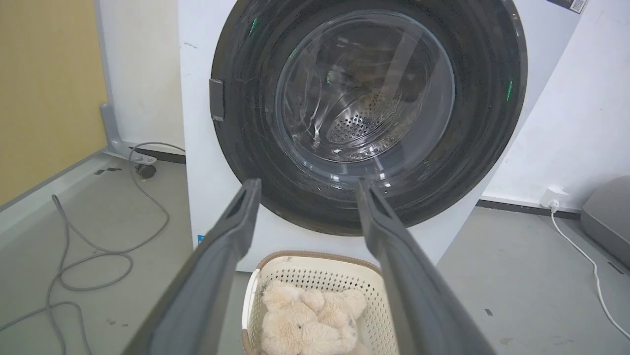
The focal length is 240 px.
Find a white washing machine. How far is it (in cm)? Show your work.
Location: (366, 89)
Opposite edges: (185, 135), (515, 135)
Apparent size = 515 - 185 = 330 px
True size: about 57.4 cm
Depth = focal length * true size / apparent size = 240 * 57.4 / 330 = 41.7 cm
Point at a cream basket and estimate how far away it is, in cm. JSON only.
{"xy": [313, 270], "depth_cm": 57.6}
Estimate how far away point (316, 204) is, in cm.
48.9
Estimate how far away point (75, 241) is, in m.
0.657
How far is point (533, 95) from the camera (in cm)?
40.8
